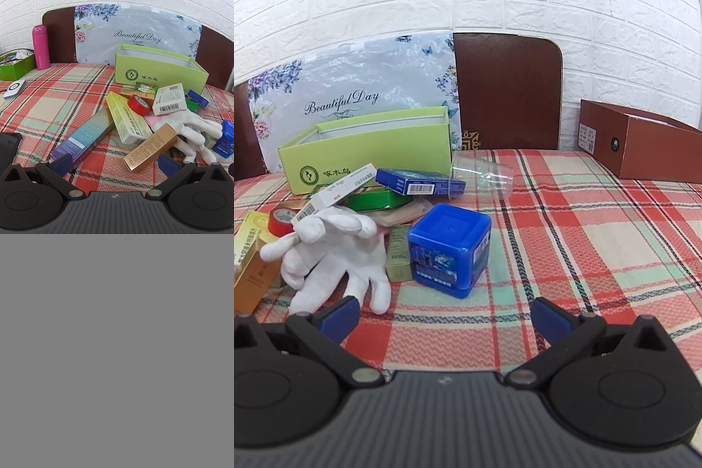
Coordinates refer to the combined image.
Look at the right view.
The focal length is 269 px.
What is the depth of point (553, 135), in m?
0.500
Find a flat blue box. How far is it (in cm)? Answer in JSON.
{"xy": [420, 182], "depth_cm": 29.6}
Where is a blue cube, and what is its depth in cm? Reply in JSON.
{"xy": [450, 249], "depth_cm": 19.4}
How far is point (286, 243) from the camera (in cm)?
17.5
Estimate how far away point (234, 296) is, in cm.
18.3
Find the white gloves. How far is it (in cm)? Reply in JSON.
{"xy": [336, 252], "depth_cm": 22.4}
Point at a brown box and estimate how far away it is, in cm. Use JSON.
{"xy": [649, 144], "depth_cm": 33.3}
